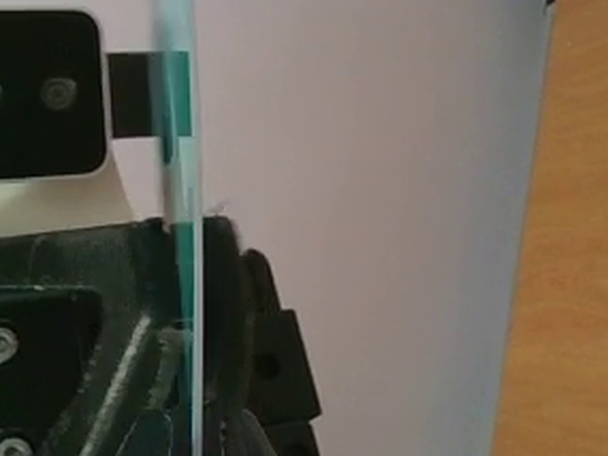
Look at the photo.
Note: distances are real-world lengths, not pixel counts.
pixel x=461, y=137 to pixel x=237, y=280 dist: 0.797 m.
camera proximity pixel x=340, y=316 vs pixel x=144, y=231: Pixel x=144, y=231.
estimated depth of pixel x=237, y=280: 0.116 m.
